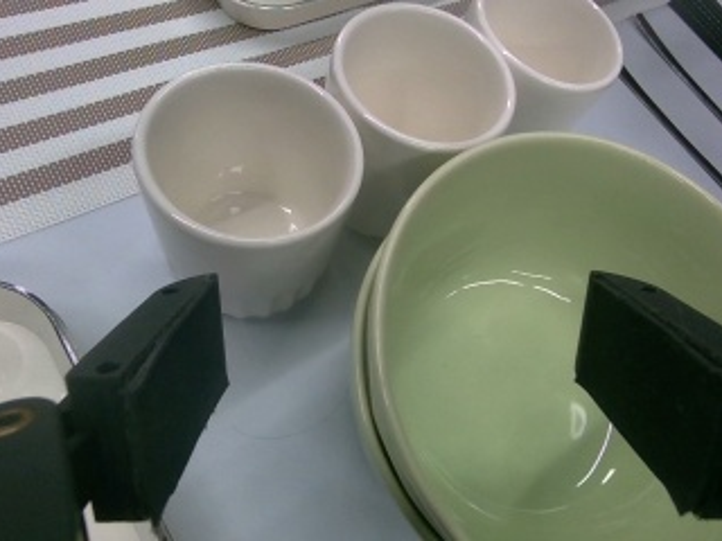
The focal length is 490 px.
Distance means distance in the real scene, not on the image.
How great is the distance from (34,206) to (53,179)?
1.3 cm

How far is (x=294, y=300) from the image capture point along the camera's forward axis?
0.597 feet

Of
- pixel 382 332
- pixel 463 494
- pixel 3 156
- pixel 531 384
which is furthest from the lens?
pixel 3 156

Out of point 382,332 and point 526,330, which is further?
point 526,330

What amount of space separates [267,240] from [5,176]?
13.0cm

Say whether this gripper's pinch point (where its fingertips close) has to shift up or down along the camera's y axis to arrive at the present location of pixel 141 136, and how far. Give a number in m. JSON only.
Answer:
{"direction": "up", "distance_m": 0.043}

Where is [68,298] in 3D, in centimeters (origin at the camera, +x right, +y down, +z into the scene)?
(-10.4, 1.0, 17.2)

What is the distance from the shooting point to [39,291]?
6.73 inches

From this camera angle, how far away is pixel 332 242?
0.487ft

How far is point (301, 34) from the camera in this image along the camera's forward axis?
0.811 feet

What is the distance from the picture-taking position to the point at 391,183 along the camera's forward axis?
167 millimetres

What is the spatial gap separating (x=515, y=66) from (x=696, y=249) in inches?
3.34

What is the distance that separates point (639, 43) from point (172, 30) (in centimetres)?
28.1

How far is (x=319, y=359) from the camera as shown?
0.18m

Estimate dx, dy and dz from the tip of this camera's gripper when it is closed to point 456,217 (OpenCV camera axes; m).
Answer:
(0.020, -0.023, 0.031)

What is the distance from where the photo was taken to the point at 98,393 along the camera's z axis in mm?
62

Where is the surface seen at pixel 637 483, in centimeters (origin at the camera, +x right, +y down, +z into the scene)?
(8.3, 6.4, 14.8)

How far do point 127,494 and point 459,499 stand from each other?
104mm

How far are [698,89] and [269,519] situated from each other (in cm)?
34.4

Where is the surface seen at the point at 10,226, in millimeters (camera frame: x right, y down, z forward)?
(-129, -16, 177)

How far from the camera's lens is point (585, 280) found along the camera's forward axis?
17.0 centimetres

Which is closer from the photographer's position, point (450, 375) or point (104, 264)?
point (450, 375)

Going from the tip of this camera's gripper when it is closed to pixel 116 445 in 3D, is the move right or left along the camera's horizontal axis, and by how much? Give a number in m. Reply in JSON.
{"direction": "left", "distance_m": 0.040}

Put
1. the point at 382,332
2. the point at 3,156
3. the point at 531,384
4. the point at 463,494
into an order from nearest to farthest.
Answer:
the point at 382,332 → the point at 463,494 → the point at 531,384 → the point at 3,156

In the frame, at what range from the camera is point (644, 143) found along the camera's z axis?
27.6 centimetres

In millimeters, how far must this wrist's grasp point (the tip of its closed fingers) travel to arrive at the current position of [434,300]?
52
